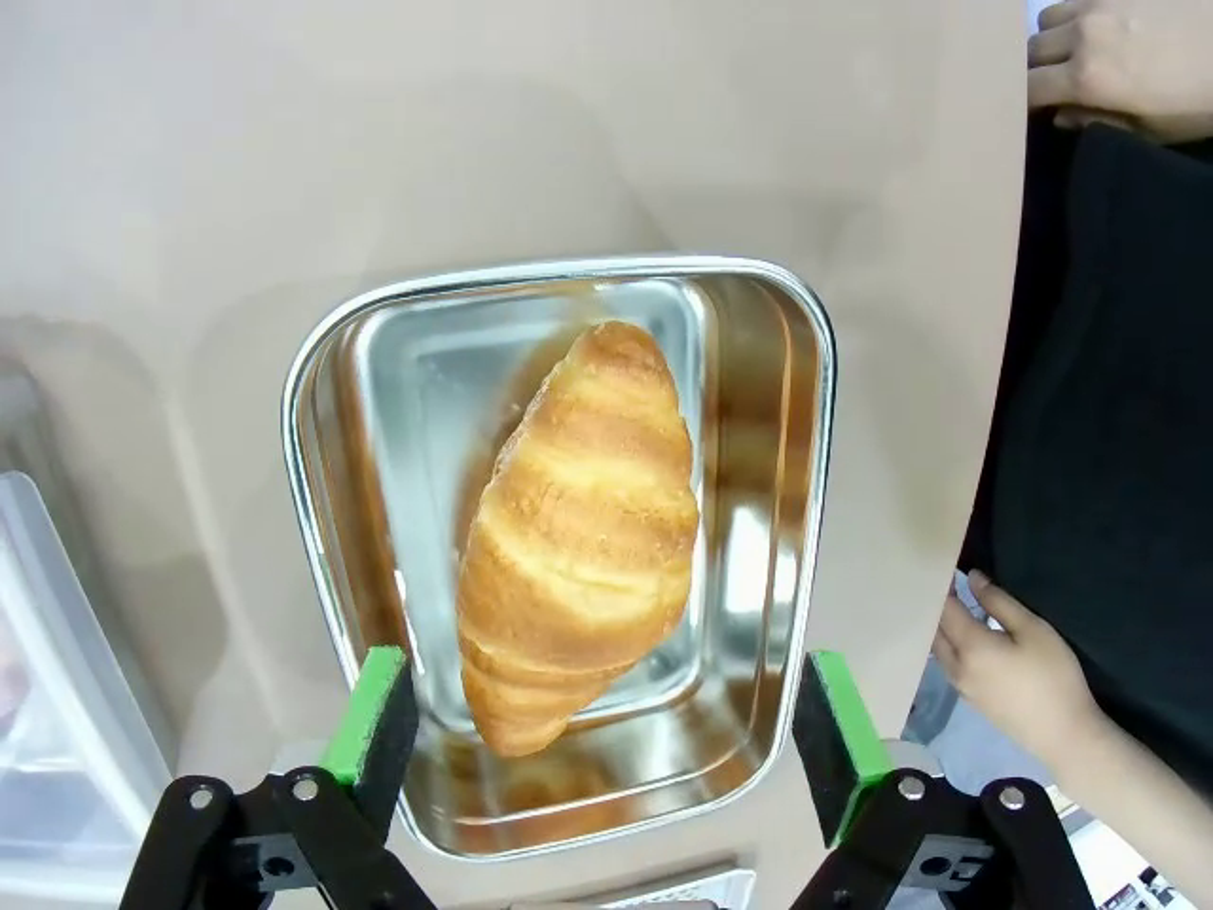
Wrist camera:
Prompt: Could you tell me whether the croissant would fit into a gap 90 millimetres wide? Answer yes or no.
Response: yes

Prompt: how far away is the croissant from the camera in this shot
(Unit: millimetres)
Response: 172 millimetres

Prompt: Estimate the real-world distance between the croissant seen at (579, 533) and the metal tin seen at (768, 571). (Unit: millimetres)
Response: 64 millimetres

